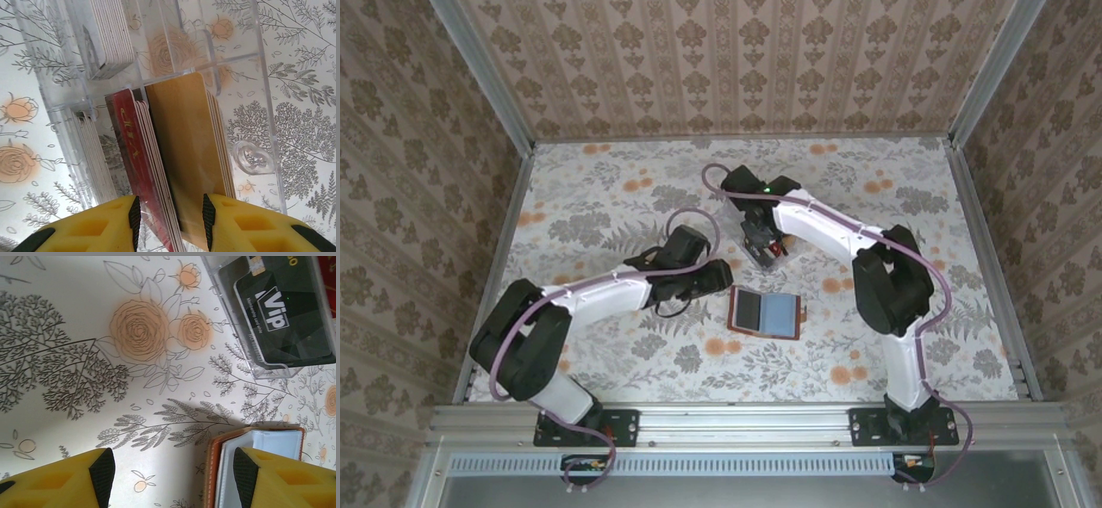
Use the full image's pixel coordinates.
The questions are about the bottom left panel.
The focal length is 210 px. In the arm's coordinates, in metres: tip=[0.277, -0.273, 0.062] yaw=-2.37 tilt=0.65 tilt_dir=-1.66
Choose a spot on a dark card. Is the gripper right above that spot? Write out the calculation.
Dark card: pixel (286, 313)
Going straight down, the gripper lands at: (137, 432)
Error right in the image: about 0.096 m
Error up in the image: about 0.078 m
Image right, in the arm's axes = (cos(yaw), sin(yaw)) = (cos(-2.37), sin(-2.37)) = (-0.717, -0.697)
Image up, in the arm's axes = (-sin(yaw), cos(yaw)) = (0.697, -0.717)
Move = error right * image right + error up * image up = 0.096 * (-0.717, -0.697) + 0.078 * (0.697, -0.717) = (-0.014, -0.123) m
Target = tip + move = (0.277, -0.273) + (-0.014, -0.123) = (0.263, -0.396) m
Distance to move = sqrt((-0.014)^2 + (-0.123)^2) = 0.124 m
Lined up (within 0.02 m)? 0.124 >= 0.02, so no
